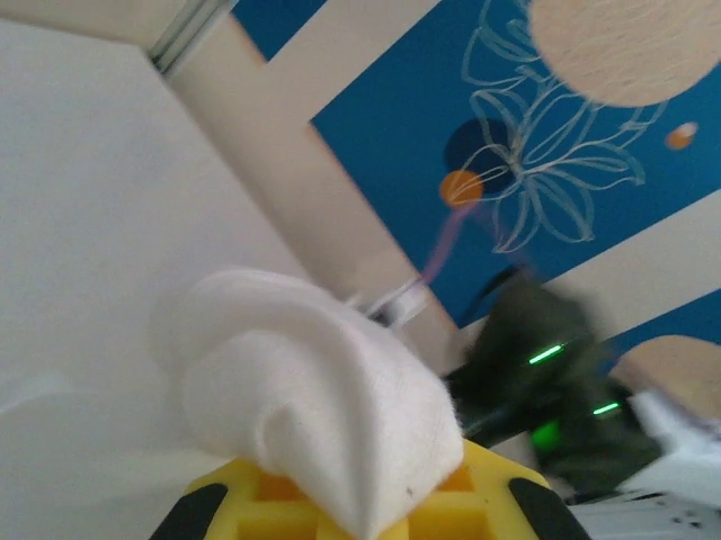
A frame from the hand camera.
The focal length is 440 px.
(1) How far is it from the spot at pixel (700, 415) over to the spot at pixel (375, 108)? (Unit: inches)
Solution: Roughly 26.3 inches.
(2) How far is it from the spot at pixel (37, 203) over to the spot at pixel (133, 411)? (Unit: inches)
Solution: Roughly 8.4 inches.
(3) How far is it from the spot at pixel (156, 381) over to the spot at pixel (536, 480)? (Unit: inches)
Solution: Roughly 16.1 inches.
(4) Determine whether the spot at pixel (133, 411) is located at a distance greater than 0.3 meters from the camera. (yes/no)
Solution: Yes.
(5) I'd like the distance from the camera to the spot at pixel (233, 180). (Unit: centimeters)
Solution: Roughly 68.1 centimeters.
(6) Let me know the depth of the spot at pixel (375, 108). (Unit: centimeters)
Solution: Roughly 66.2 centimeters.
